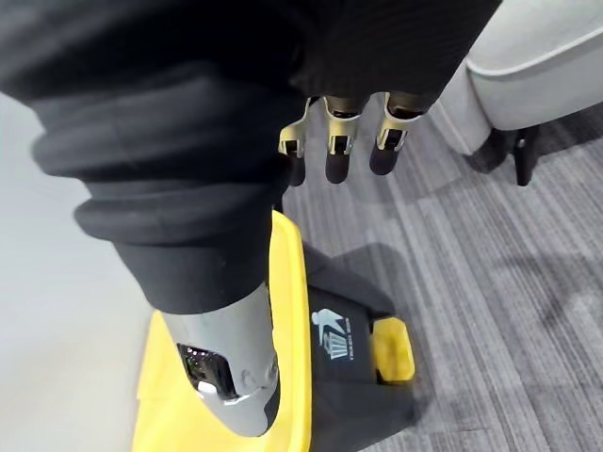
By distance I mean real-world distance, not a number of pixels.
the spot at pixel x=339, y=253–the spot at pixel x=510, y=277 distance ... 39.5 centimeters
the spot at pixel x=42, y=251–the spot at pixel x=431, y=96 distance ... 58.5 centimeters
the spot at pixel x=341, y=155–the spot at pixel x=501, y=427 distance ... 57.5 centimeters
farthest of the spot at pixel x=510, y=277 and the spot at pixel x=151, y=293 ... the spot at pixel x=510, y=277
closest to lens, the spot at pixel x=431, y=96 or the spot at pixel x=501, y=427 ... the spot at pixel x=431, y=96
